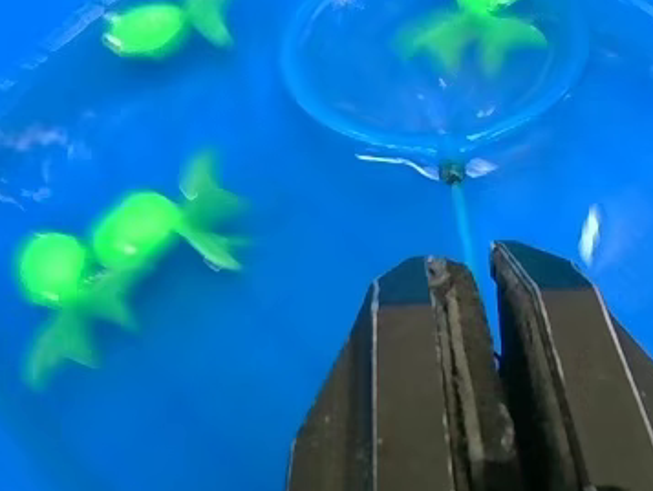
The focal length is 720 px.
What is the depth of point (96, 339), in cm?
16.0
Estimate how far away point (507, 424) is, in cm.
6.3
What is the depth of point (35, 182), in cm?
18.6
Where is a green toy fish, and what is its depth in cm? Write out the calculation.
Location: (150, 32)
Endpoints: (108, 24), (228, 2)
Size in pixels = √((228 - 108)² + (24 - 2)²) = 122 px
True size ≈ 3.4 cm
Distance = focal length · true size / size in pixels = 720 · 3.4 / 122 = 20.1 cm
